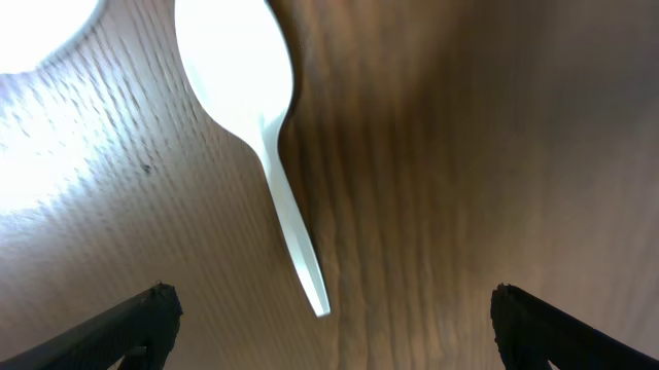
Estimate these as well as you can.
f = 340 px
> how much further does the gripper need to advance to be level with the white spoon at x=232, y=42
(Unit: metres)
0.066 m
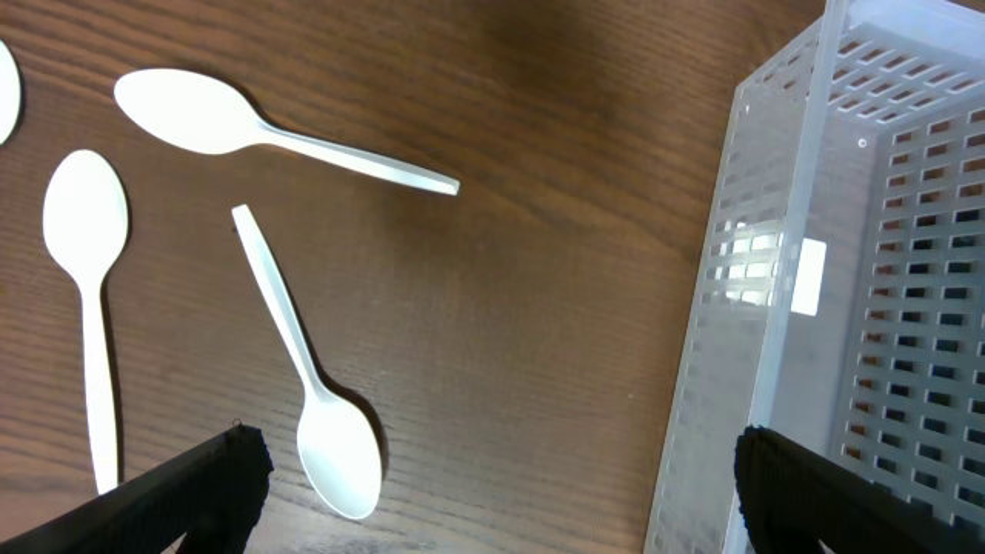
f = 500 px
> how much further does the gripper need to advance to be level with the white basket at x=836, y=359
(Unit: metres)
0.180 m
